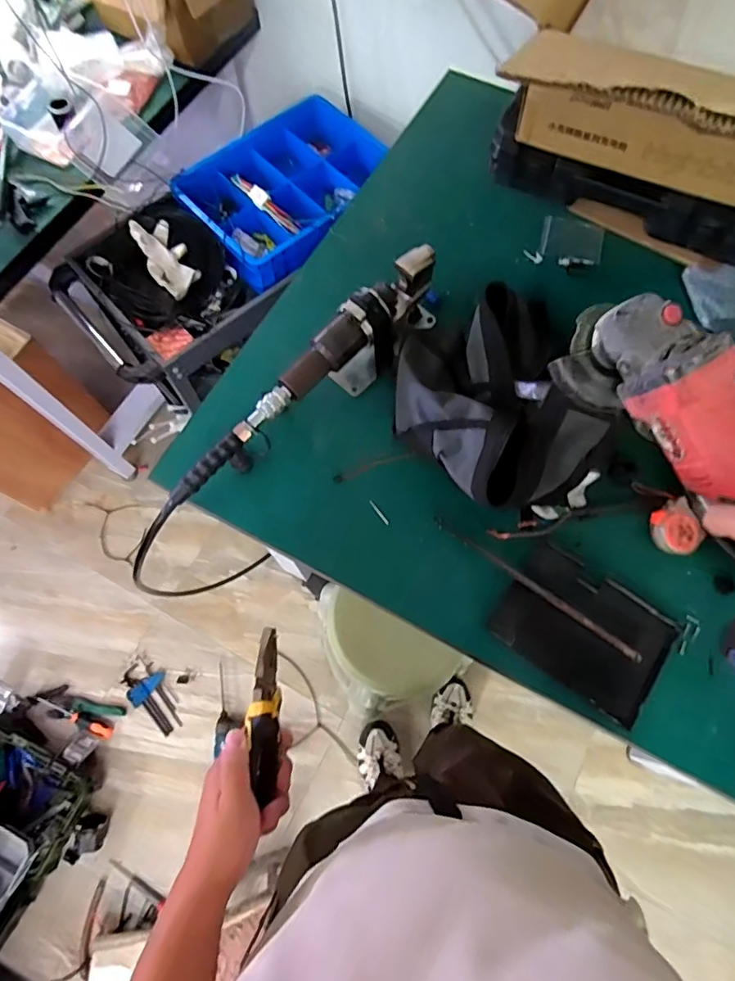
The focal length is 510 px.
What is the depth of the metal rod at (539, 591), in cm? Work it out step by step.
Endpoints: (438, 521), (642, 662)
Real size: about 32.1 cm
Apparent size = sqrt((642 - 438)^2 + (662 - 521)^2) = 248 px
Depth = focal length * real size / apparent size = 510 * 32.1 / 248 = 66.0 cm
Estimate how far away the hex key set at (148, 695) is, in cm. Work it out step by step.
Endpoints: (139, 654), (164, 736)
Real size: about 23.4 cm
Apparent size = sqrt((164 - 139)^2 + (736 - 654)^2) = 86 px
Depth = focal length * real size / apparent size = 510 * 23.4 / 86 = 138.8 cm
